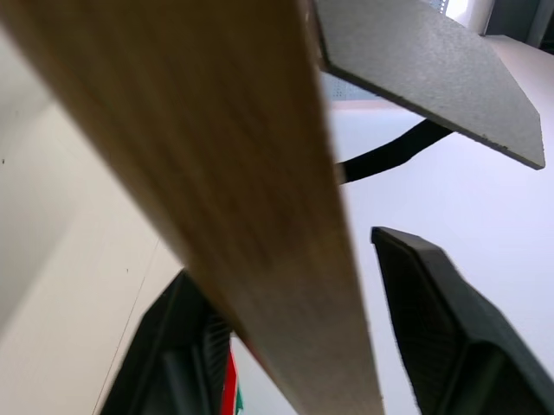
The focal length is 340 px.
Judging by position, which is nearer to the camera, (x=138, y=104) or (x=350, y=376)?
(x=138, y=104)

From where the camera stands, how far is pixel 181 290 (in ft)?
0.229

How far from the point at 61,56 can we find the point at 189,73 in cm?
1.6

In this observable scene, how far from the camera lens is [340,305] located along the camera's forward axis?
6.8cm

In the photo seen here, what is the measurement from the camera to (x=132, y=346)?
6.3 centimetres

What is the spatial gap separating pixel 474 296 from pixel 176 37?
69mm

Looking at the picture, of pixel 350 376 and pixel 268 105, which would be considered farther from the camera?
pixel 350 376

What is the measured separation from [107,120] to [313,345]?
61 mm

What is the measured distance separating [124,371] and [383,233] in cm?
6.8

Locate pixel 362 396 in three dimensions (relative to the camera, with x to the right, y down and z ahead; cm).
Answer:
(2.6, 5.5, 9.8)

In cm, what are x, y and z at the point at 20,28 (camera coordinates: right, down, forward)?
(-3.2, -2.3, 4.3)

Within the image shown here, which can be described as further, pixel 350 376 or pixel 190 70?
pixel 350 376

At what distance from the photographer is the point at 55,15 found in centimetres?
4.2

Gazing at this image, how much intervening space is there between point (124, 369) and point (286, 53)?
0.193 feet

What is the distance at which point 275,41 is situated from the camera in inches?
1.80

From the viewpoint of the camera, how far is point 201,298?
6.8cm

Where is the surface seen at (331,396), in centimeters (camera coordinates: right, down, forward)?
(1.6, 5.3, 9.5)

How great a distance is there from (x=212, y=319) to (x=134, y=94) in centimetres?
4.3

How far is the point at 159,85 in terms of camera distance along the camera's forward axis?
1.88 inches

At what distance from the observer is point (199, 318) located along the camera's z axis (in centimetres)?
6.5

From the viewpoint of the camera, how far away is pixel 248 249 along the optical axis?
61 mm
